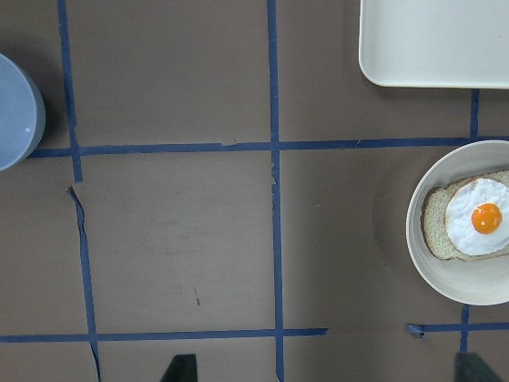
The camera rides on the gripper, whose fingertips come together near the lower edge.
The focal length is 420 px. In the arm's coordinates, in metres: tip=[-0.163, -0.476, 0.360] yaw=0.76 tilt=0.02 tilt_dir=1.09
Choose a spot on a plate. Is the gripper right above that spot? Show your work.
Plate: pixel (498, 280)
Going straight down, the gripper lands at: (296, 228)
Error right in the image ≈ 0.252 m
Error up in the image ≈ -0.071 m
Image right, in the arm's axes = (cos(yaw), sin(yaw)) = (cos(0.76), sin(0.76)) = (0.725, 0.689)
Image up, in the arm's axes = (-sin(yaw), cos(yaw)) = (-0.689, 0.725)
Move = error right * image right + error up * image up = 0.252 * (0.725, 0.689) + (-0.071) * (-0.689, 0.725) = (0.232, 0.122) m
New position = tip + move = (-0.163, -0.476) + (0.232, 0.122) = (0.069, -0.354) m
Length of the move = sqrt(0.232^2 + 0.122^2) = 0.262 m
Lined up (within 0.02 m)? 0.262 >= 0.02, so no
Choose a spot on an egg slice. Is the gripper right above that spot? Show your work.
Egg slice: pixel (483, 215)
Going straight down, the gripper lands at: (296, 228)
Error right in the image ≈ 0.219 m
Error up in the image ≈ 0.014 m
Image right, in the arm's axes = (cos(yaw), sin(yaw)) = (cos(0.76), sin(0.76)) = (0.725, 0.689)
Image up, in the arm's axes = (-sin(yaw), cos(yaw)) = (-0.689, 0.725)
Move = error right * image right + error up * image up = 0.219 * (0.725, 0.689) + 0.014 * (-0.689, 0.725) = (0.149, 0.161) m
New position = tip + move = (-0.163, -0.476) + (0.149, 0.161) = (-0.014, -0.315) m
Length of the move = sqrt(0.149^2 + 0.161^2) = 0.219 m
Lined up (within 0.02 m)? 0.219 >= 0.02, so no
